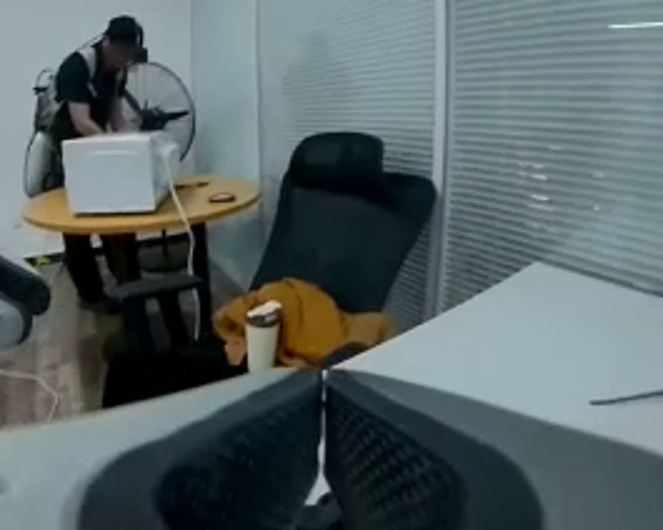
> how far away is the point at (203, 16) from the point at (579, 48)
A: 10089 millimeters B: 2358 millimeters C: 1140 millimeters D: 4877 millimeters
B
> Give an estimate of the distance between the point at (146, 26) and the point at (384, 101).
A: 2280 millimeters B: 1154 millimeters C: 4506 millimeters D: 8904 millimeters
A
> Please tell me the depth of the point at (121, 158) as seen from the camera.
A: 427 millimeters B: 1703 millimeters C: 677 millimeters D: 1074 millimeters
D
> Is the point at (579, 48) at less than 1000 millimeters from the camera?
A: Yes B: No
A
> Could you figure out which of the point at (384, 101) and the point at (146, 26) is farther away?
A: the point at (384, 101) B: the point at (146, 26)
B
> Which is more close to camera, the point at (604, 248) or the point at (341, 163)?
A: the point at (604, 248) B: the point at (341, 163)
A
> how far is it the point at (121, 158) to the point at (341, 163)
A: 1276 millimeters B: 706 millimeters
B
